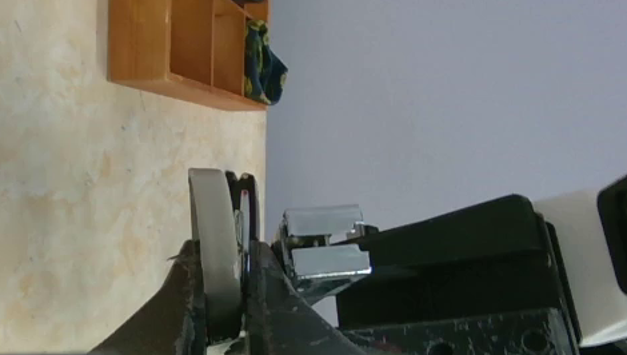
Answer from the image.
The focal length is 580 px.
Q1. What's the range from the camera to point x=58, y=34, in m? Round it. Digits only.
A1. 0.35

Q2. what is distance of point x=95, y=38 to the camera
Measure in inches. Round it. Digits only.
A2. 15

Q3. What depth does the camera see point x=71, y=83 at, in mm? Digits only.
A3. 362

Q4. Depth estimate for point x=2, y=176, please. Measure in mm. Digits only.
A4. 300

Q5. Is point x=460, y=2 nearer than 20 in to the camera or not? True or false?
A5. False

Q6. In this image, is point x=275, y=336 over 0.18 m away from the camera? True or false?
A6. False

